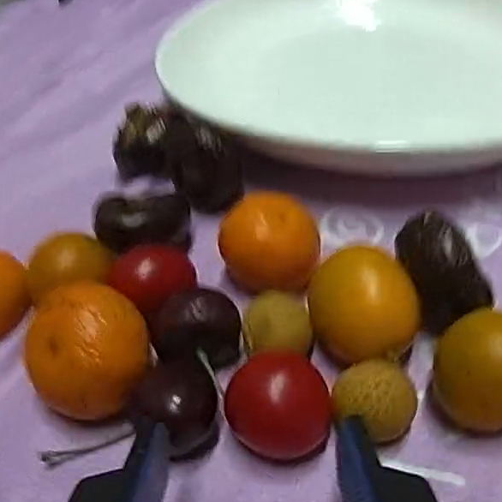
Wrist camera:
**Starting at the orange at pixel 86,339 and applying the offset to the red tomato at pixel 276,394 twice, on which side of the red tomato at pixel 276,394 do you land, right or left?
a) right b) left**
a) right

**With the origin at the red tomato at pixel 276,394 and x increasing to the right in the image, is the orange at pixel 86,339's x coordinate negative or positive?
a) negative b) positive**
a) negative

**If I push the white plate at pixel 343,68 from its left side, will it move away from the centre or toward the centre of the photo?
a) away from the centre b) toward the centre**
a) away from the centre

